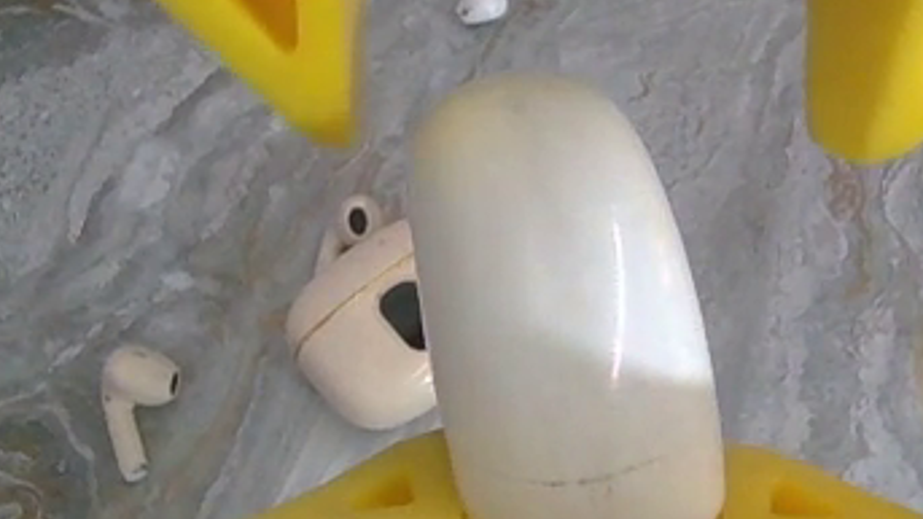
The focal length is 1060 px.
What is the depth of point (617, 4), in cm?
35.3
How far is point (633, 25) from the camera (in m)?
0.348
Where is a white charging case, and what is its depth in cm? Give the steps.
Position in the image: (353, 329)
Opposite edges: (343, 251), (370, 429)
Apparent span = sqrt((370 - 343)^2 + (429 - 251)^2) = 180 px
Real span ≈ 4.5 cm
Distance from the camera = focal length * real span / apparent span = 1060 * 4.5 / 180 = 26.5 cm
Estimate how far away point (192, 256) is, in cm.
28.9
